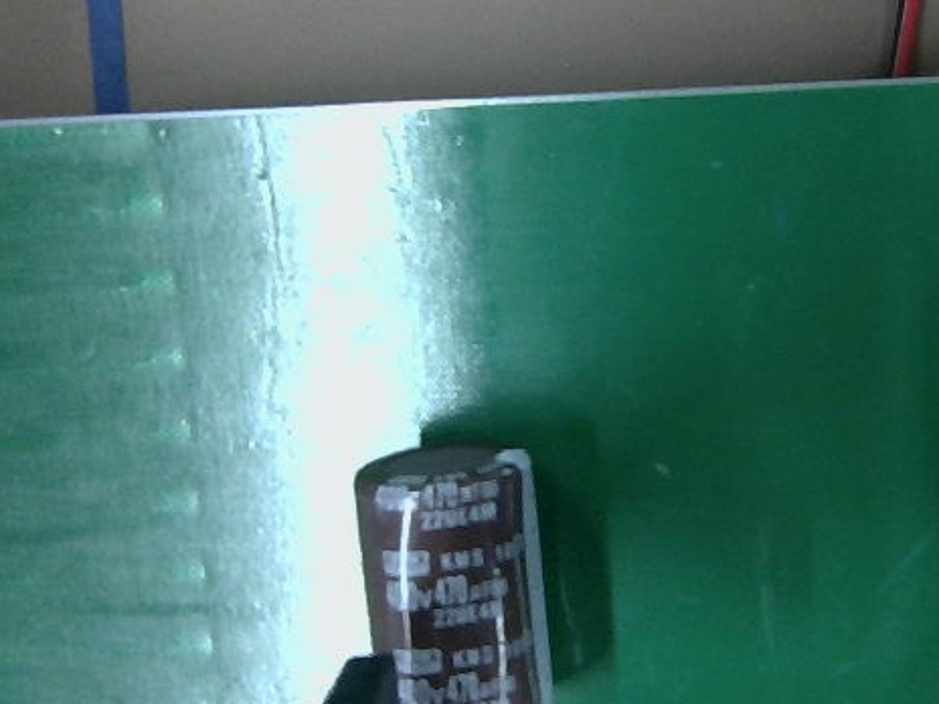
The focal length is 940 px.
To get the capacitor at pixel [452, 620] over to the green belt at pixel [857, 346], would it have to go right or left in the image?
right
On the screen, which way vertically is the green belt at pixel [857, 346] from the capacitor at pixel [452, 620]? Up or down?
up
